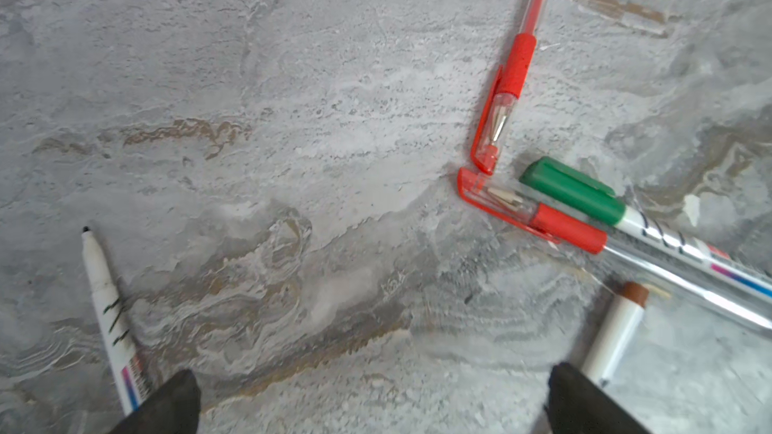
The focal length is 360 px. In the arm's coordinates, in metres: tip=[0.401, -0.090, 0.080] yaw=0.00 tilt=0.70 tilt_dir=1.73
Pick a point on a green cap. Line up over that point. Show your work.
Green cap: pixel (570, 188)
Going straight down, the gripper lands at: (388, 339)
Gap right in the picture ≈ 0.080 m
Gap up in the picture ≈ 0.061 m
Picture right, in the arm's axes = (cos(yaw), sin(yaw)) = (cos(0.00), sin(0.00)) = (1.000, 0.000)
Picture up, in the arm's axes = (-sin(yaw), cos(yaw)) = (0.000, 1.000)
Move = gap right × picture right + gap up × picture up = 0.080 × (1.000, 0.000) + 0.061 × (0.000, 1.000) = (0.080, 0.061) m
Target = tip + move = (0.401, -0.090) + (0.080, 0.061) = (0.481, -0.029) m
Length of the move = √(0.080² + 0.061²) = 0.101 m
Lined up already (within 0.02 m)? 0.101 ≥ 0.02, so no
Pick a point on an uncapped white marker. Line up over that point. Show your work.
Uncapped white marker: pixel (108, 301)
Going straight down, the gripper lands at: (388, 339)
Gap right in the picture ≈ -0.132 m
Gap up in the picture ≈ 0.016 m
Picture right, in the arm's axes = (cos(yaw), sin(yaw)) = (cos(0.00), sin(0.00)) = (1.000, 0.000)
Picture up, in the arm's axes = (-sin(yaw), cos(yaw)) = (0.000, 1.000)
Move = gap right × picture right + gap up × picture up = -0.132 × (1.000, 0.000) + 0.016 × (0.000, 1.000) = (-0.132, 0.016) m
Target = tip + move = (0.401, -0.090) + (-0.132, 0.016) = (0.269, -0.074) m
Length of the move = √((-0.132)² + 0.016²) = 0.133 m
Lined up already (within 0.02 m)? 0.133 ≥ 0.02, so no
